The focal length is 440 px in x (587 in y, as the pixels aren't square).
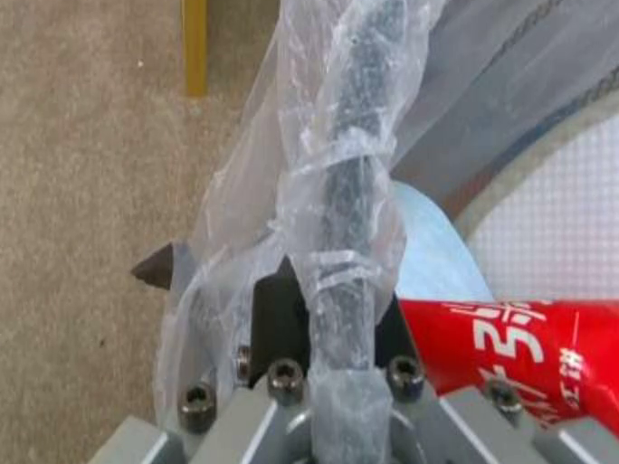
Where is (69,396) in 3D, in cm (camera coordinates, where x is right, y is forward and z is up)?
(-20.9, 36.2, -10.7)

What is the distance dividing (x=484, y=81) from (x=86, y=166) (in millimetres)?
418

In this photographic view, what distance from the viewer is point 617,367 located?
0.124 meters

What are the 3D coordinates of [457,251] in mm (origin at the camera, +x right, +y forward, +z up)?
(66, 205, -7)

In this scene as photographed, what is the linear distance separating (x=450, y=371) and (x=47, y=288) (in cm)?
38.1

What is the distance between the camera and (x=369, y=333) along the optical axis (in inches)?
3.95

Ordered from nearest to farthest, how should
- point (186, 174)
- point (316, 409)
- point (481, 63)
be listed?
point (316, 409)
point (481, 63)
point (186, 174)

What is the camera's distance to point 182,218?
464 mm

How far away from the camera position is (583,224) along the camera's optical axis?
192 millimetres

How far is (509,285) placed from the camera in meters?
0.207

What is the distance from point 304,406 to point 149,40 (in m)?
0.563

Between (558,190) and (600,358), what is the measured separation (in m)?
0.085

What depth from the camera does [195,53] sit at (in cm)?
51.0

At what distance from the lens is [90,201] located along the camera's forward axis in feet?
1.472

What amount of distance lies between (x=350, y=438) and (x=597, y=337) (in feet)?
0.271

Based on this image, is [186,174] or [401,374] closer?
[401,374]

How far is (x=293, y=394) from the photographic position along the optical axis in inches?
3.73

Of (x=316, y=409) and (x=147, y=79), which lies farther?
(x=147, y=79)

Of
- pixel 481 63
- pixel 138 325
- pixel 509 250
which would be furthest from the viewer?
pixel 138 325

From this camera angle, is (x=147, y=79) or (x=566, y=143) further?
(x=147, y=79)

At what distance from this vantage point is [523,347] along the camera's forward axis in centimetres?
14.3

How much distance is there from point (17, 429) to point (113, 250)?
0.488 ft

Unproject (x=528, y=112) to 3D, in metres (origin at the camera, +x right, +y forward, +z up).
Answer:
(0.093, 0.199, 0.038)
